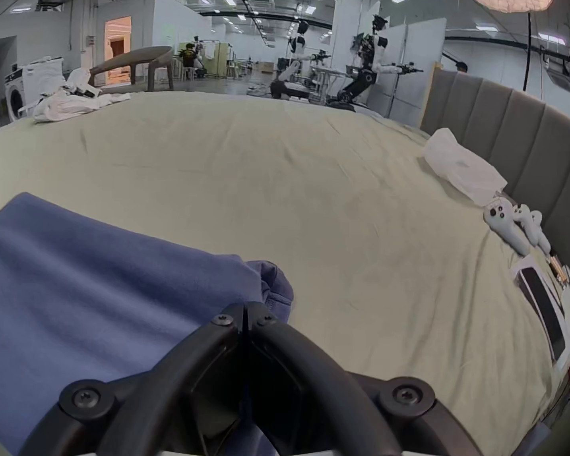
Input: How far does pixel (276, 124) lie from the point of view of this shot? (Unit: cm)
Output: It's about 51.0 cm away.
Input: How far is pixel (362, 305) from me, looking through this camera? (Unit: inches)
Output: That's 6.6 in.
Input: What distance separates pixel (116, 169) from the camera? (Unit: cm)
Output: It's about 24.3 cm away.
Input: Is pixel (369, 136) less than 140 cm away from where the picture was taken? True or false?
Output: True.
